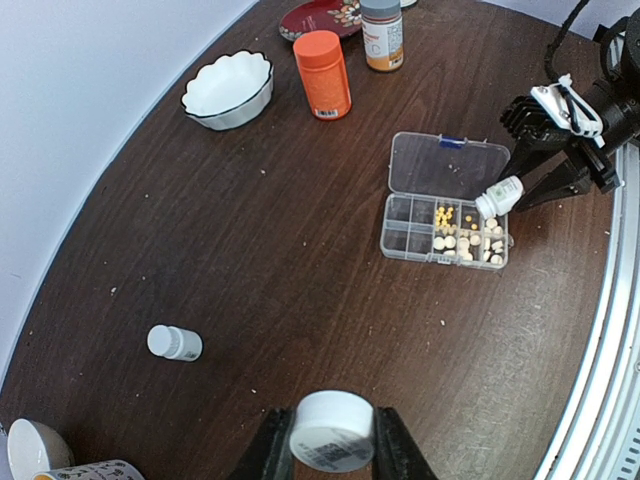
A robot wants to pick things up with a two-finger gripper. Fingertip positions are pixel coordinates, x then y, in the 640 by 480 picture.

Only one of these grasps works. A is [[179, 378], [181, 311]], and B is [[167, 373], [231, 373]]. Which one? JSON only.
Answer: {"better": "A", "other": "slips"}

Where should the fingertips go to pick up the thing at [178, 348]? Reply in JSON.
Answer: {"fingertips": [[174, 368], [181, 320]]}

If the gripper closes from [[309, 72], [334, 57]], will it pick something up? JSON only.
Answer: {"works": false, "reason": "too_narrow"}

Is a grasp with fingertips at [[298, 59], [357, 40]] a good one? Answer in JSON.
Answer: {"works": false, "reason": "slips"}

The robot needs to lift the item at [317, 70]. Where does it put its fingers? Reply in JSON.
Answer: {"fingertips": [[289, 70], [351, 56]]}

